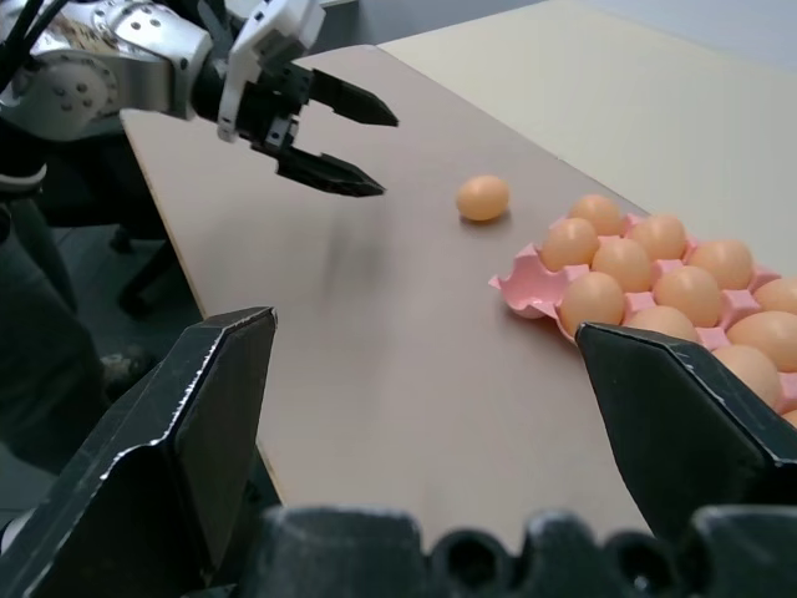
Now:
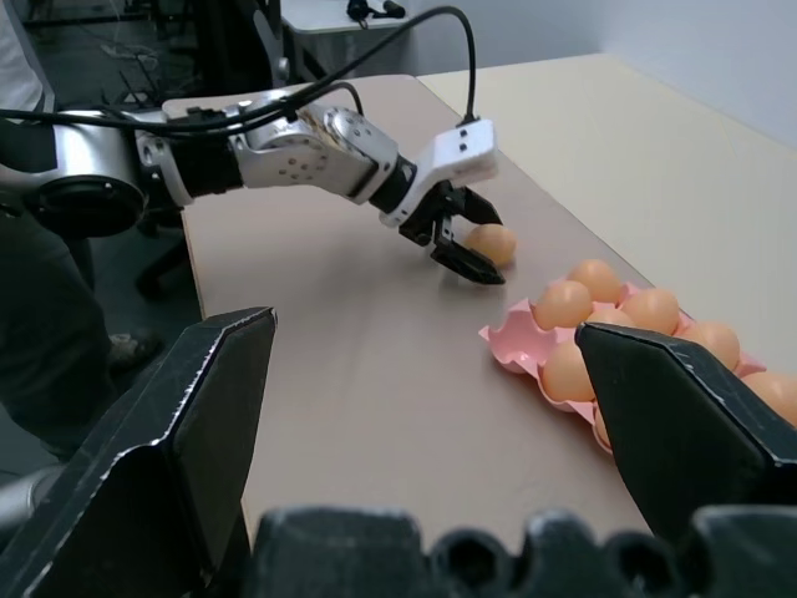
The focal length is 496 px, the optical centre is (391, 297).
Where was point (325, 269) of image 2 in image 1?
[319, 245]
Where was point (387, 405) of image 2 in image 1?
[408, 369]
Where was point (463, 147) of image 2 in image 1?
moved
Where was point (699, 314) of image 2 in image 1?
[702, 236]
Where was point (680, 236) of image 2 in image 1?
[669, 163]
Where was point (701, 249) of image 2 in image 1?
[692, 173]
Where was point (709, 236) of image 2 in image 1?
[697, 159]
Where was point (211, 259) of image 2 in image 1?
[199, 252]
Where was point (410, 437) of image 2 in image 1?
[437, 398]
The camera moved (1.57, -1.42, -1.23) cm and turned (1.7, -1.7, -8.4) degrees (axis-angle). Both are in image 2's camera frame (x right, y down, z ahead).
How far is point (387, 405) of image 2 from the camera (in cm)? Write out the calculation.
Match in image 1: (408, 369)
Lens distortion: small
Without the rotation = (408, 369) rotated by (-1.7, 1.7, 8.4) degrees = (411, 387)
Parallax in x = 411 - 387 = 24 px
Pixels from centre = 411 - 391 = 20 px
Depth = (focal length * move right - pixels from centre * move ahead) / parallax = (496 * 1.57 - 20 * (-1.23)) / 24 = (778.72 - (-24.6)) / 24 = 803.32 / 24 = 33.5 cm
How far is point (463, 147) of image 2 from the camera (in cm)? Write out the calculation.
Match in image 1: it moved, so can't triangulate
Depth: about 38.3 cm
